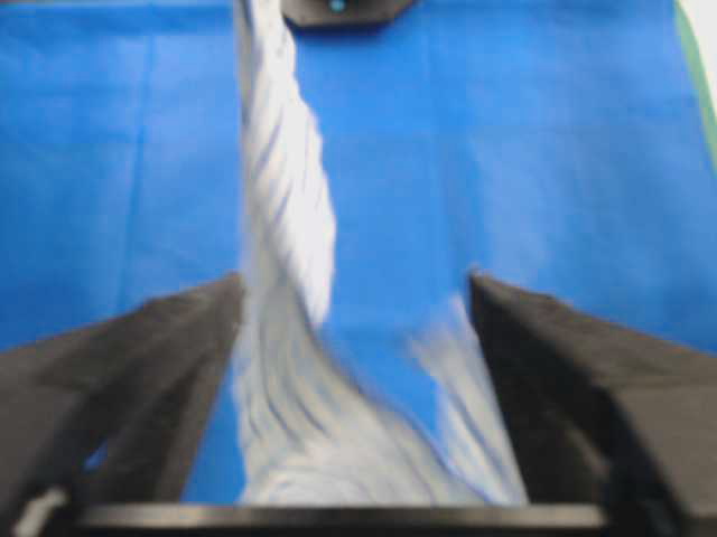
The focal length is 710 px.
- What depth would a depth sensor at the camera report for pixel (453, 269)? Report lengths in centimeters. No need to be exact.
- Around 61 cm.
- Guess how far pixel (418, 128) is from the lens. Report lengths in centimeters. No need to be exact.
- It's roughly 67 cm from the lens.
- Is it pixel (677, 66) or pixel (136, 404) that's farther from the camera?
- pixel (677, 66)
